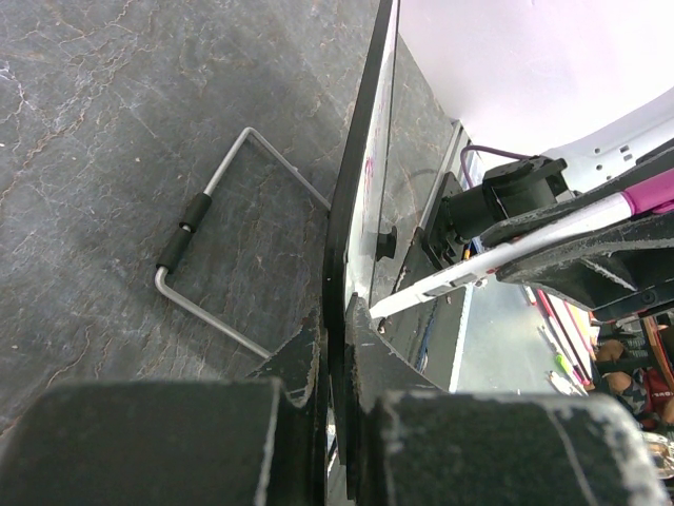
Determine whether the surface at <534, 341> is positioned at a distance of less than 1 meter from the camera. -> Yes.
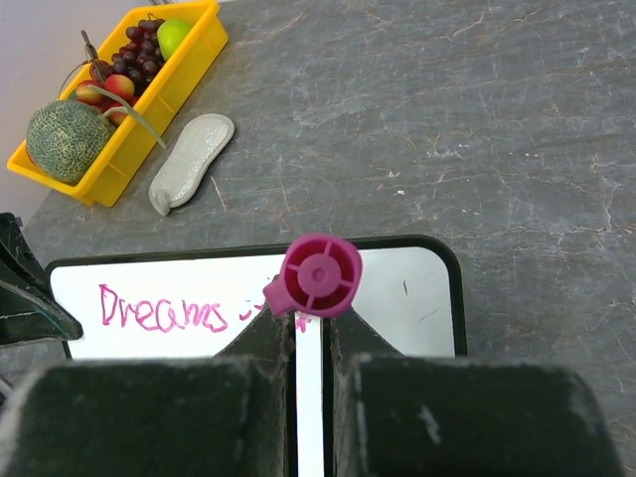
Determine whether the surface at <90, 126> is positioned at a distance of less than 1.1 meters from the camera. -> Yes.
